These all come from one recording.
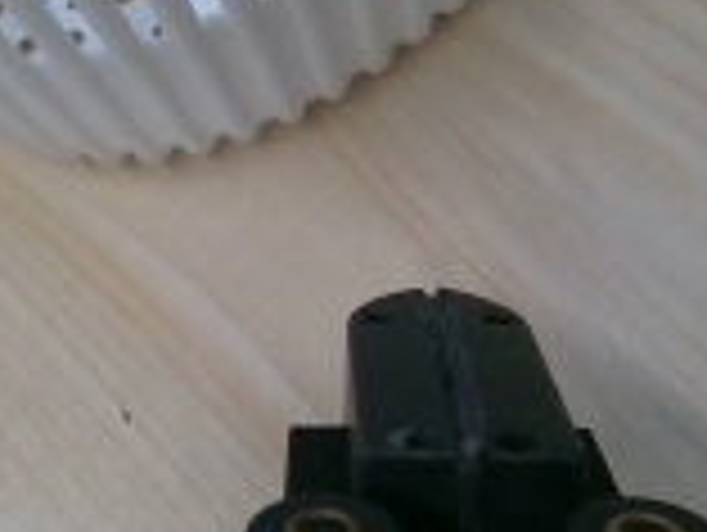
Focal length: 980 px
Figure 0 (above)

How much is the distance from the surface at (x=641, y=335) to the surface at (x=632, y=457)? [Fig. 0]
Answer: ~16 mm
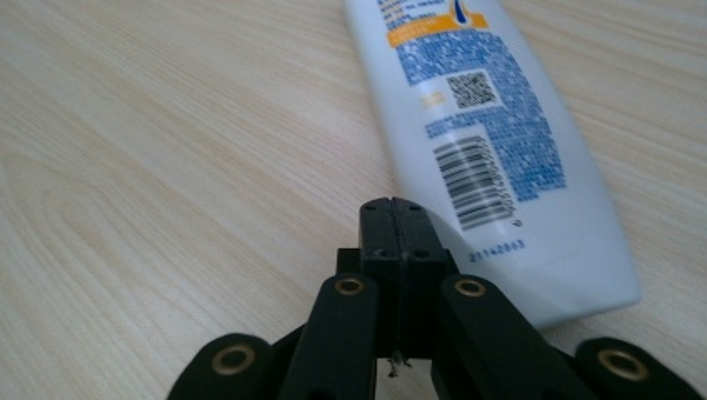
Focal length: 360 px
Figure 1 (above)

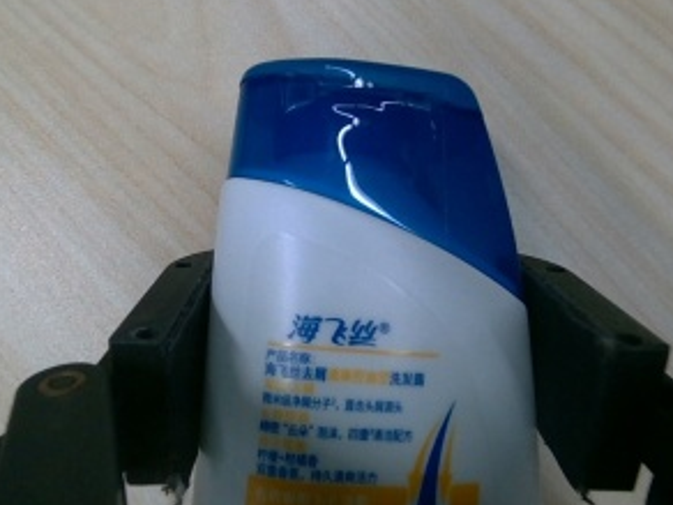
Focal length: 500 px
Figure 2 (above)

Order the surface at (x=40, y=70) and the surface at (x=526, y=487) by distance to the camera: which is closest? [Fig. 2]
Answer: the surface at (x=526, y=487)
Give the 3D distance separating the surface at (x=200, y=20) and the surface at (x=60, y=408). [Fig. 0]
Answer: ~59 mm
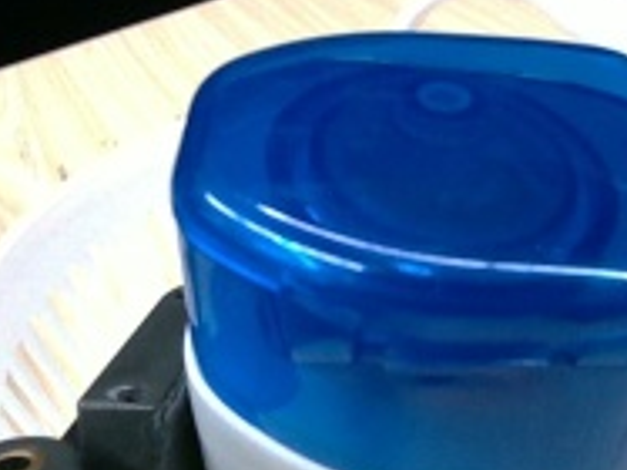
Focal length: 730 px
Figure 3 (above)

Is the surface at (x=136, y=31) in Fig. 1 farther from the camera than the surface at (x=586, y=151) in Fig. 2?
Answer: yes
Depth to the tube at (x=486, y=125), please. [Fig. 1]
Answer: ~104 mm
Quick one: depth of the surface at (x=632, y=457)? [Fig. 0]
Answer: ~123 mm
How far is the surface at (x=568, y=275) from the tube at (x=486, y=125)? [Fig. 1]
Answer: ~46 mm
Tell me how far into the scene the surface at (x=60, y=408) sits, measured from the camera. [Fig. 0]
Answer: ~141 mm
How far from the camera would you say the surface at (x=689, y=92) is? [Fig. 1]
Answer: ~136 mm
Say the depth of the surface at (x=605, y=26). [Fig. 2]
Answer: ~119 mm
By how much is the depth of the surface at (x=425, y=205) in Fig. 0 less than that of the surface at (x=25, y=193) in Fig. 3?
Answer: 198 mm
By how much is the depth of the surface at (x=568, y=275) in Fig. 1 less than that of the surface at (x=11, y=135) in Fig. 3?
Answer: 282 mm
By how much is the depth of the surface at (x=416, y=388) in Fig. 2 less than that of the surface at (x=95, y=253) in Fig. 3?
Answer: 120 mm
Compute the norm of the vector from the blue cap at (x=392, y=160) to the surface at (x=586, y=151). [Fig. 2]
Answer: ~68 mm
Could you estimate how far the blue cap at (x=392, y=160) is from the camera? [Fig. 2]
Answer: ~70 mm
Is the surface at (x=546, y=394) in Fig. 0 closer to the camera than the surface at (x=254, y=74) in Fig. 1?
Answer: yes
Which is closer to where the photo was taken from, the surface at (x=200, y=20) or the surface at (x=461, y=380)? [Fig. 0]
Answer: the surface at (x=461, y=380)
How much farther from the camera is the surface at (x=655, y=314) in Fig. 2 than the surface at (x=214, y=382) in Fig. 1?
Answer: 61 mm
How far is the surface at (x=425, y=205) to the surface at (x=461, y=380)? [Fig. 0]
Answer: ~59 mm
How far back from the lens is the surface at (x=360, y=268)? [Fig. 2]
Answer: ~66 mm
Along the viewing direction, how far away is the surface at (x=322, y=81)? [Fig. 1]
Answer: ~167 mm
